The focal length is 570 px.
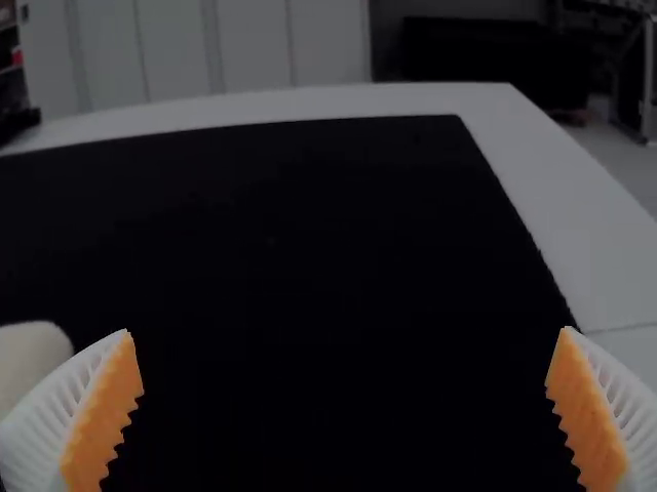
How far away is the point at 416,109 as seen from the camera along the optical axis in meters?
0.926

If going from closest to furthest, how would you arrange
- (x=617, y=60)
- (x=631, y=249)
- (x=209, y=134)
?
1. (x=631, y=249)
2. (x=209, y=134)
3. (x=617, y=60)

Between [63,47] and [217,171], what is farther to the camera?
[63,47]

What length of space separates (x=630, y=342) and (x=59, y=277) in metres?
0.531

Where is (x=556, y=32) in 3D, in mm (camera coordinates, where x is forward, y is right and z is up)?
(3318, 1509, 1535)

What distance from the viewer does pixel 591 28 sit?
3401 millimetres

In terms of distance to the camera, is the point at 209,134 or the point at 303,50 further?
the point at 303,50

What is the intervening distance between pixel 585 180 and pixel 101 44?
3504mm

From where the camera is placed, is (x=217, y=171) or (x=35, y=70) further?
(x=35, y=70)

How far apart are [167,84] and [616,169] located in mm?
2812

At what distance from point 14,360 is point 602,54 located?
4127 millimetres

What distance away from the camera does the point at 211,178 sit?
2.228 ft

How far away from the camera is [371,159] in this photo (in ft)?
2.317

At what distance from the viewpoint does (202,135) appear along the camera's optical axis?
0.823 meters

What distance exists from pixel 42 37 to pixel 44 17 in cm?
14.0

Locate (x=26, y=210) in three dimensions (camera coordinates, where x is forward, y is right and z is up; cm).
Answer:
(64.3, -41.0, 6.1)

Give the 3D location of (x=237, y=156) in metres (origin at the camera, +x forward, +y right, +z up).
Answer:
(0.739, -0.131, 0.133)

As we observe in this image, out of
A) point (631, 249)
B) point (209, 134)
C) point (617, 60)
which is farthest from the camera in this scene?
point (617, 60)

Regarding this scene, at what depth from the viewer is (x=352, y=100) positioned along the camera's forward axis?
977 mm

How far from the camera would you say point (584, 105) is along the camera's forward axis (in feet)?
9.831

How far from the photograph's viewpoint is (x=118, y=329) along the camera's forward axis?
432 mm

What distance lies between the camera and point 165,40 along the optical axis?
3294 mm

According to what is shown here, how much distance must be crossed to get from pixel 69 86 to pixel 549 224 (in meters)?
3.607
